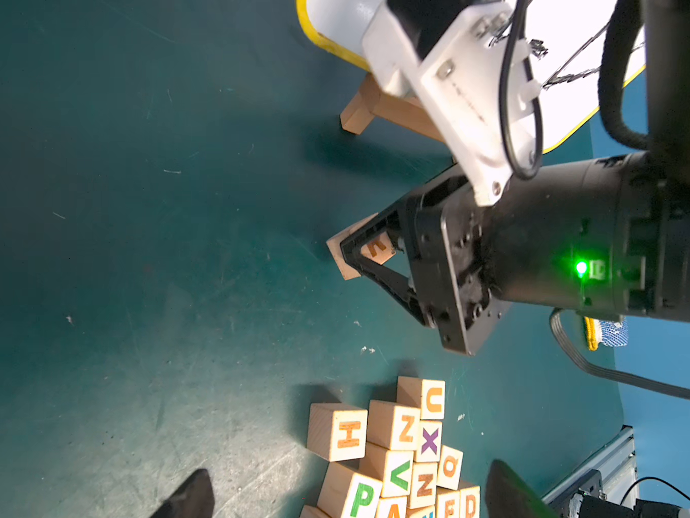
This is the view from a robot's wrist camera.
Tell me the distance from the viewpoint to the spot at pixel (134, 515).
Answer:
171 mm
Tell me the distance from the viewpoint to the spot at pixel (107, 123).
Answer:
184 mm
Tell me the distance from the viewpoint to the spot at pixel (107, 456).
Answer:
167 mm
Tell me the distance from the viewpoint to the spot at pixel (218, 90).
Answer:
223 mm
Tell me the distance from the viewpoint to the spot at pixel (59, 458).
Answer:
157 mm
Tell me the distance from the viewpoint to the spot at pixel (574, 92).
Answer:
326 mm
